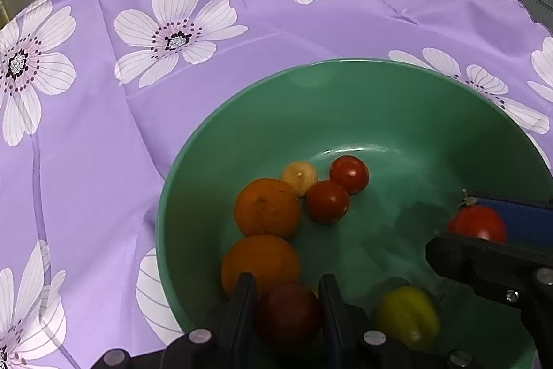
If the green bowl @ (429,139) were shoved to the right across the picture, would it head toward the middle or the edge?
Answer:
the edge
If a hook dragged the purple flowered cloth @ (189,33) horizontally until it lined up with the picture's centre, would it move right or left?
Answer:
right
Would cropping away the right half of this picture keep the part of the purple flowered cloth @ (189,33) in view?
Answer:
yes
